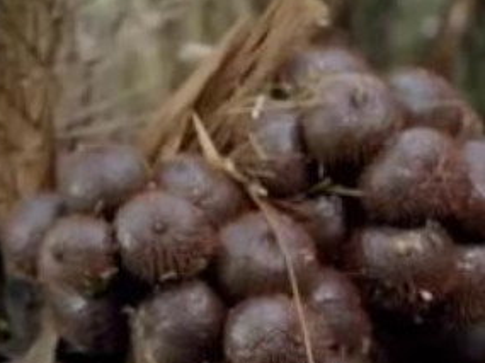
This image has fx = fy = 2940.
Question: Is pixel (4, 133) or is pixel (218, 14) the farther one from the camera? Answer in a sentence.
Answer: Ranking pixel (4, 133) and pixel (218, 14) by depth, the farther comes out as pixel (218, 14).

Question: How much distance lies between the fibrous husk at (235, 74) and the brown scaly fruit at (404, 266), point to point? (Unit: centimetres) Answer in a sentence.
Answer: From the fibrous husk at (235, 74) to the brown scaly fruit at (404, 266) it is 18 cm.

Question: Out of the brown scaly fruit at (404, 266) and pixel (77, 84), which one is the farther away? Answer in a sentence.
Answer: Between the brown scaly fruit at (404, 266) and pixel (77, 84), the more distant from the lens is pixel (77, 84).

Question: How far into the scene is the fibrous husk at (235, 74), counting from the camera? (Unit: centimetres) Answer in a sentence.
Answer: Judging by eye, the fibrous husk at (235, 74) is 170 cm from the camera.

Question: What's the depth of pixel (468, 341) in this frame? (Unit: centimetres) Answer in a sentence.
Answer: The estimated depth of pixel (468, 341) from the camera is 163 cm.

